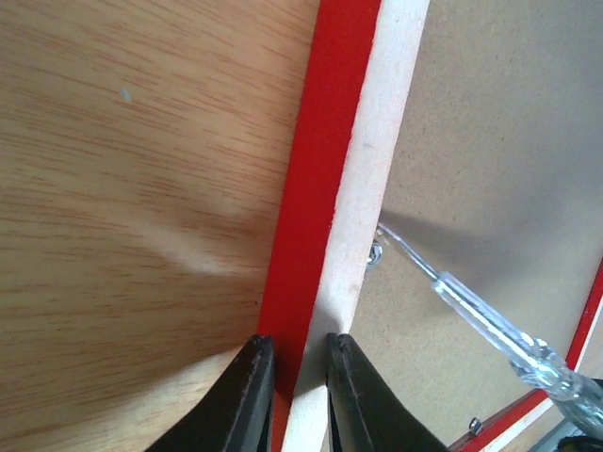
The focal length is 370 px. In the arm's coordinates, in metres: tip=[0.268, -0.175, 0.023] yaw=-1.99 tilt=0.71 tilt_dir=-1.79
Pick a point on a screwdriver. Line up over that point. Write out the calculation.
Screwdriver: at (577, 395)
Where the gripper would land: (300, 353)
Offset right in the image ≈ 0.066 m
Offset up in the image ≈ -0.018 m
Image right, in the arm's axes = (cos(yaw), sin(yaw)) = (cos(-1.99), sin(-1.99)) = (-0.407, -0.913)
Image up, in the arm's axes = (-sin(yaw), cos(yaw)) = (0.913, -0.407)
Move = offset right * image right + offset up * image up = 0.066 * (-0.407, -0.913) + (-0.018) * (0.913, -0.407) = (-0.043, -0.053) m
Target = tip + move = (0.268, -0.175) + (-0.043, -0.053) = (0.225, -0.228) m
Length of the move = sqrt((-0.043)^2 + (-0.053)^2) = 0.068 m
Lined up before the move (within 0.02 m)? 0.068 >= 0.02, so no
